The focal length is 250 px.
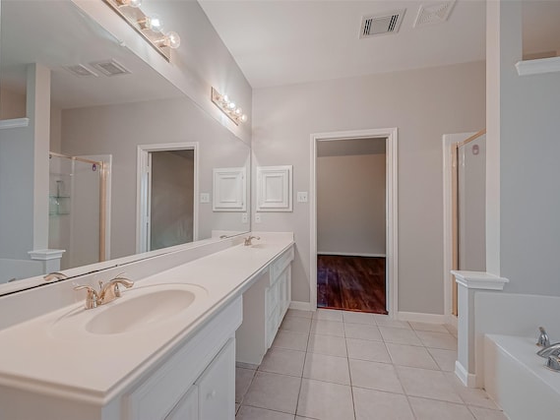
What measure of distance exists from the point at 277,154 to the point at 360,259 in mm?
3814

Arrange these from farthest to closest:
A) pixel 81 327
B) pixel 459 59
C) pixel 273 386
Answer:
pixel 459 59
pixel 273 386
pixel 81 327

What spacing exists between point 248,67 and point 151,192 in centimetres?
188

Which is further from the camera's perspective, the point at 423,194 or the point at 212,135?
the point at 423,194

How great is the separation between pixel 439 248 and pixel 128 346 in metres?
2.79

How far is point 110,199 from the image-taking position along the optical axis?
3.60 ft

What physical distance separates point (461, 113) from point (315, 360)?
2645 mm

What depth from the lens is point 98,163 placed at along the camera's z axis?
3.34ft

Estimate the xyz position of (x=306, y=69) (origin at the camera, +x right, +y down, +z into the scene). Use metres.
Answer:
(0.26, -1.44, 2.61)

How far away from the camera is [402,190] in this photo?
8.76 feet

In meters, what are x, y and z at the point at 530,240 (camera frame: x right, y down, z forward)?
(1.49, 0.18, 1.59)

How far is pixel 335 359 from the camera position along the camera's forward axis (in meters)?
1.90

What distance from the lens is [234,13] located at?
1.88 metres

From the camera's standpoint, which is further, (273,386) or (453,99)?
(453,99)

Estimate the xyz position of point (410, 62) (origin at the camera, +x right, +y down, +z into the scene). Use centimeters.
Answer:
(127, -145, 256)

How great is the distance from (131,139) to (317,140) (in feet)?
6.77

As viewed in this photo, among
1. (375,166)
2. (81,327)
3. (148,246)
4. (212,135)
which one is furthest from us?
(375,166)

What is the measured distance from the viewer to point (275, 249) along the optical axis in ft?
7.32

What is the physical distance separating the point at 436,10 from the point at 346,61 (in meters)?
0.77

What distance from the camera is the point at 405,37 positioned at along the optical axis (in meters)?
2.21

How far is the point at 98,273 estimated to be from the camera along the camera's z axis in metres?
0.97

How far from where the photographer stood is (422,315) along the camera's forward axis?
103 inches

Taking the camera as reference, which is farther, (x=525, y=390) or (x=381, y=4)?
(x=381, y=4)
